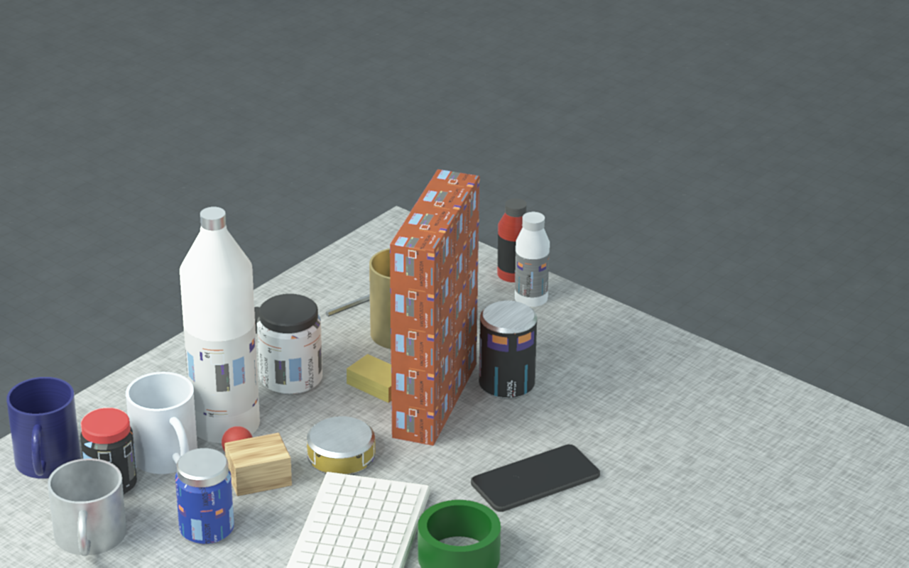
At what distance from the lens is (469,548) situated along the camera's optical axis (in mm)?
2514

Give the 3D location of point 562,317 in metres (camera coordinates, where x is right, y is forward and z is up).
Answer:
(0.149, 3.011, -0.046)

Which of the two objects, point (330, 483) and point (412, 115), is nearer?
point (330, 483)

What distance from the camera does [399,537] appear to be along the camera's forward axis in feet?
8.458

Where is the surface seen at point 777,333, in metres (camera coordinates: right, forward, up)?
(0.649, 4.399, -0.099)

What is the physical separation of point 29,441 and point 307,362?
376 millimetres

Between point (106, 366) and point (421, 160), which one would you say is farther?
point (421, 160)

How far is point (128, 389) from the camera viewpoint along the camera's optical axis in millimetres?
2692

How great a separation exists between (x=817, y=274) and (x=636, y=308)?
413mm

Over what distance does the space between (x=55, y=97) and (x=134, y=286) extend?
35.02 inches

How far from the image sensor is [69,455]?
2699 mm

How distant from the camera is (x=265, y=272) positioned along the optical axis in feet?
15.019

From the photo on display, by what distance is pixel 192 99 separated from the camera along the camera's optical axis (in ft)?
17.171

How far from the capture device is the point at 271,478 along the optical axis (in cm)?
267.1

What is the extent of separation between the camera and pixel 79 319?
14.508 feet

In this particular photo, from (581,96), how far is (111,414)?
2782 mm
